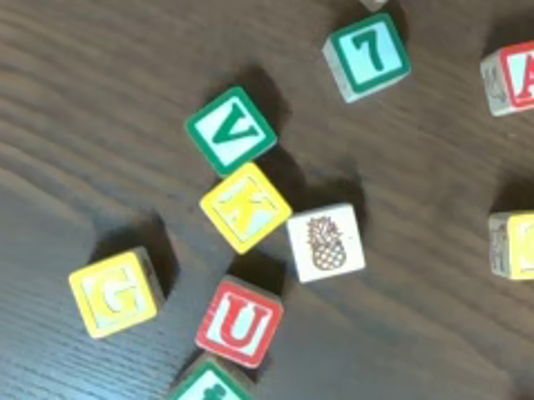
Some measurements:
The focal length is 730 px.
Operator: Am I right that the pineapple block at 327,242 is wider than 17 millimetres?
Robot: Yes
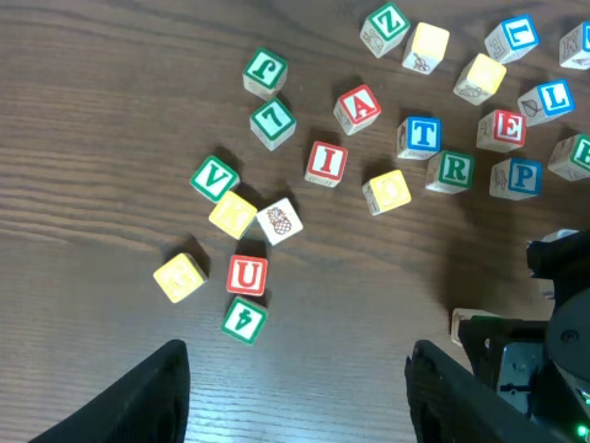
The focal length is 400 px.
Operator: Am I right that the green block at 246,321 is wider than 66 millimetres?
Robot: No
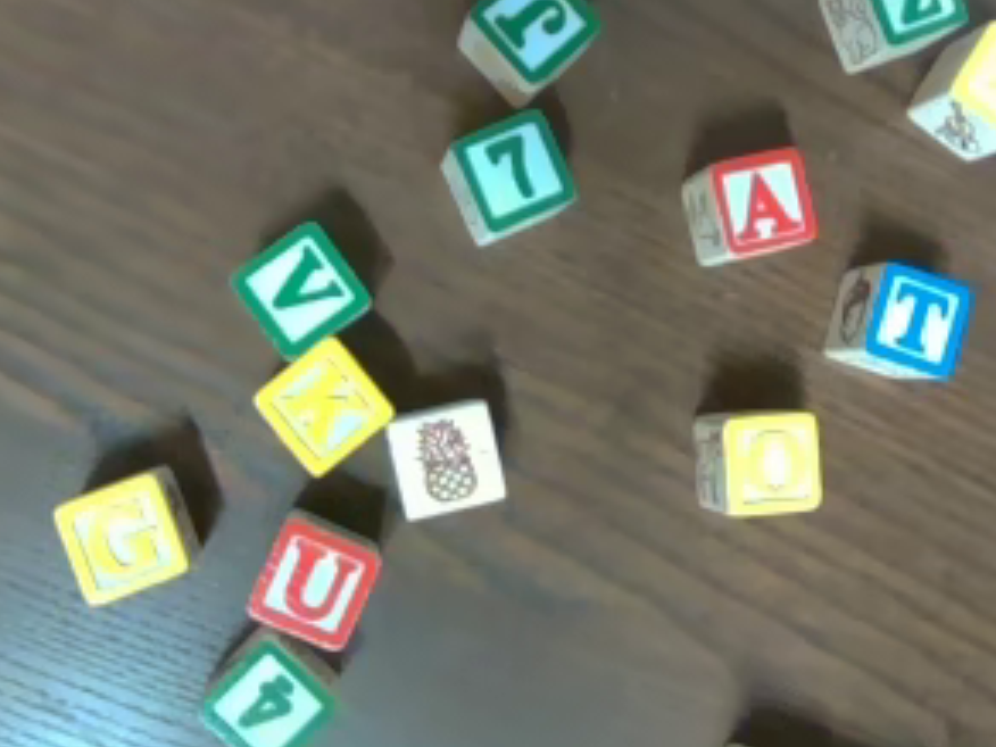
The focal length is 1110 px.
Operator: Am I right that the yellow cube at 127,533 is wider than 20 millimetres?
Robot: Yes
